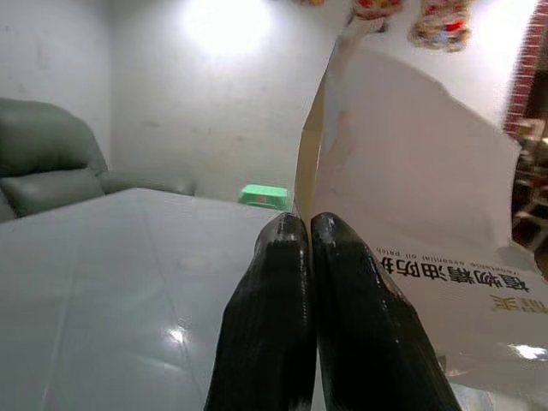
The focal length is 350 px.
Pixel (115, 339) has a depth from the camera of 0.330 m.
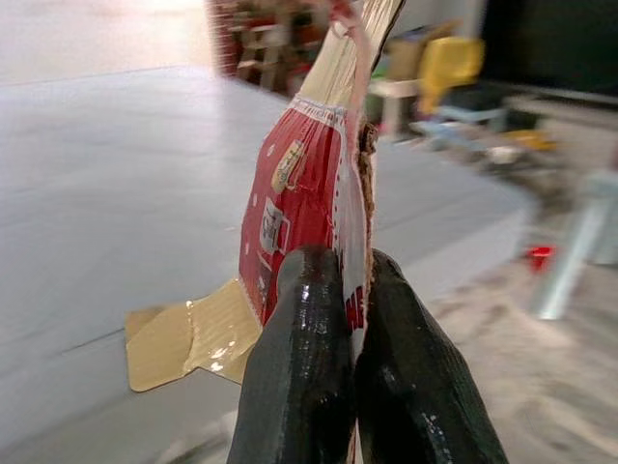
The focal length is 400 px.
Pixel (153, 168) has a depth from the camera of 0.368 m.
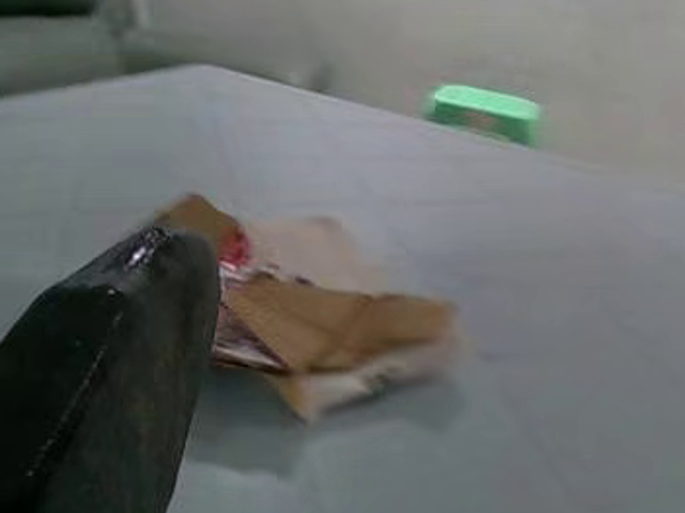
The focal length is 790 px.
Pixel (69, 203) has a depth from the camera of 0.526 m.
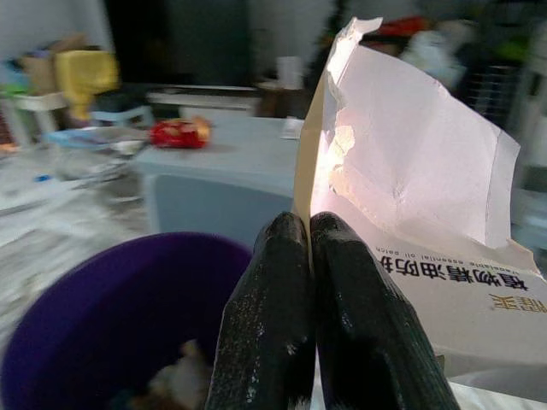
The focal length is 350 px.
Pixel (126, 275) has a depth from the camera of 0.474 m.
